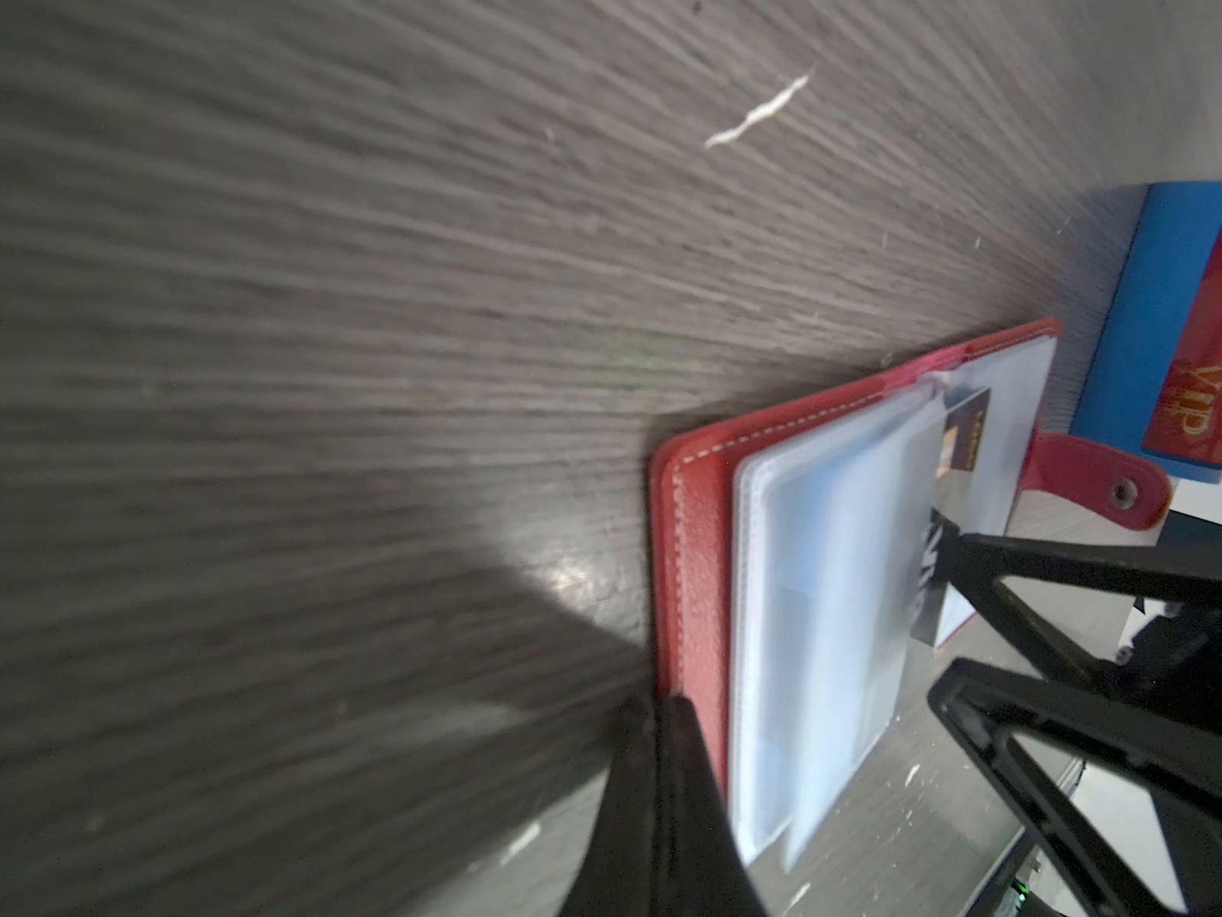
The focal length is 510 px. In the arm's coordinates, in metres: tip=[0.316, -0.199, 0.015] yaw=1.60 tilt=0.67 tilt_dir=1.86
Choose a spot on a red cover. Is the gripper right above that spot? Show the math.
Red cover: pixel (687, 555)
Going straight down, the gripper lands at: (640, 734)
Gap right in the image ≈ 0.006 m
Gap up in the image ≈ 0.036 m
Image right, in the arm's axes = (cos(yaw), sin(yaw)) = (cos(1.60), sin(1.60)) = (-0.029, 1.000)
Image up, in the arm's axes = (-sin(yaw), cos(yaw)) = (-1.000, -0.029)
Move = gap right × image right + gap up × image up = 0.006 × (-0.029, 1.000) + 0.036 × (-1.000, -0.029) = (-0.036, 0.005) m
New position = tip + move = (0.316, -0.199) + (-0.036, 0.005) = (0.280, -0.194) m
Distance to move = √((-0.036)² + 0.005²) = 0.036 m
Lined up (within 0.02 m)? 0.036 ≥ 0.02, so no
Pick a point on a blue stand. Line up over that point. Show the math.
Blue stand: pixel (1157, 319)
Going straight down, the gripper lands at: (640, 734)
Gap right in the image ≈ 0.240 m
Gap up in the image ≈ 0.059 m
Image right, in the arm's axes = (cos(yaw), sin(yaw)) = (cos(1.60), sin(1.60)) = (-0.029, 1.000)
Image up, in the arm's axes = (-sin(yaw), cos(yaw)) = (-1.000, -0.029)
Move = gap right × image right + gap up × image up = 0.240 × (-0.029, 1.000) + 0.059 × (-1.000, -0.029) = (-0.066, 0.238) m
New position = tip + move = (0.316, -0.199) + (-0.066, 0.238) = (0.250, 0.039) m
Distance to move = √((-0.066)² + 0.238²) = 0.247 m
Already lined up (within 0.02 m)? 0.247 ≥ 0.02, so no
